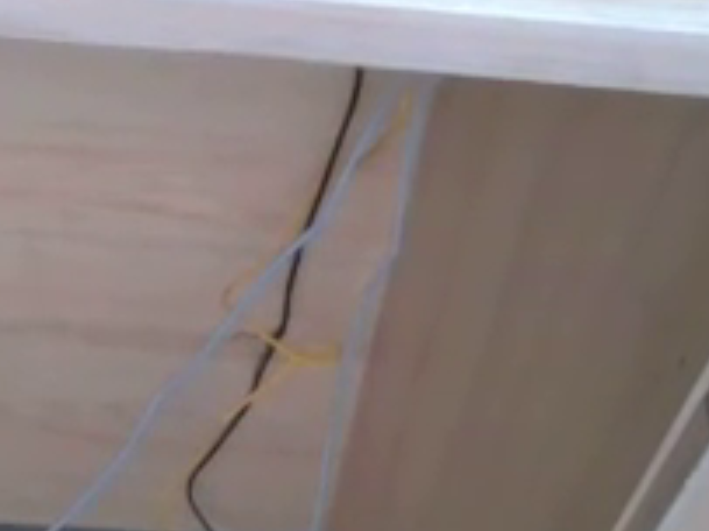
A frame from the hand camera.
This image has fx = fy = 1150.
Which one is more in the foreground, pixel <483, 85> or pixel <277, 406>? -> Pixel <483, 85>
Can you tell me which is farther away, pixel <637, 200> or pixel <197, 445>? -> Pixel <197, 445>
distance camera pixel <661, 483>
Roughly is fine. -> 17 in
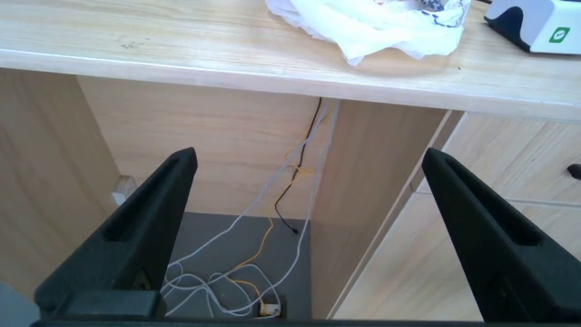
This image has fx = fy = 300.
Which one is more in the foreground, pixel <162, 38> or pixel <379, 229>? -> Pixel <162, 38>
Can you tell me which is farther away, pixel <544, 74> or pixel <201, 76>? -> Pixel <544, 74>
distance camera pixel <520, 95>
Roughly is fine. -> 11 in
